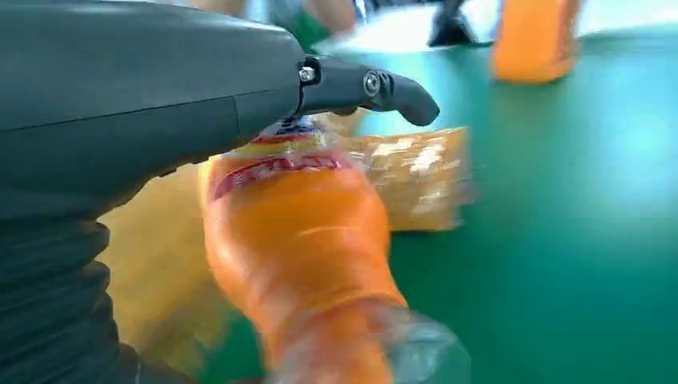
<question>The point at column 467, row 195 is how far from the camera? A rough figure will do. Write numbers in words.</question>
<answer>one hundred ninety-nine millimetres</answer>
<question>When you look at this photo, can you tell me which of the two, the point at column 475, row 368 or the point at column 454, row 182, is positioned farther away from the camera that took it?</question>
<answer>the point at column 454, row 182</answer>
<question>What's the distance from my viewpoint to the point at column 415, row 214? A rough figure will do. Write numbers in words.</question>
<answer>one hundred eighty-three millimetres</answer>
